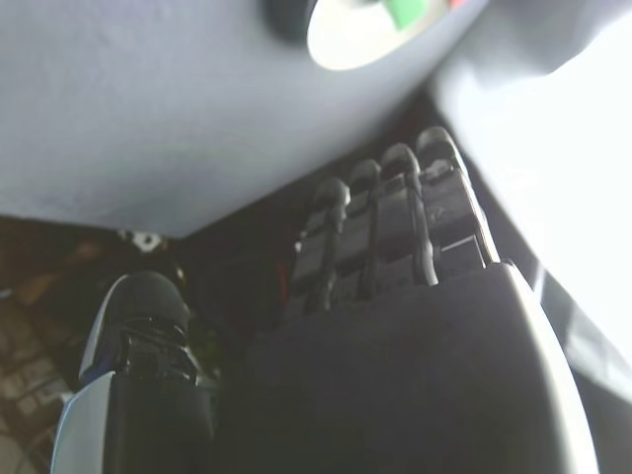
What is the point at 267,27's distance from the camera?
0.26 m

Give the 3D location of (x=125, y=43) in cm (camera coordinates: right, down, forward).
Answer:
(-13.4, -13.2, 20.2)

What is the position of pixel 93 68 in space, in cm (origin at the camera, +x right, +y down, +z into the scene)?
(-15.7, -11.8, 20.5)

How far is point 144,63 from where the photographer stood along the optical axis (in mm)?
226

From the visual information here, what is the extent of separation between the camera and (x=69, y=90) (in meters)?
0.21

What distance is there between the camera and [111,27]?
0.18 m

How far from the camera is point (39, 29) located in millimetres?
162

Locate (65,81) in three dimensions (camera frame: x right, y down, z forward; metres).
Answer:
(-0.173, -0.109, 0.202)

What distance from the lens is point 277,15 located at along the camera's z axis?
0.25 m

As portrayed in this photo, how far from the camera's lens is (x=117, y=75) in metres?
0.22

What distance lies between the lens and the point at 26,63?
0.18m

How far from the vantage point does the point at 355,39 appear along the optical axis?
314 mm
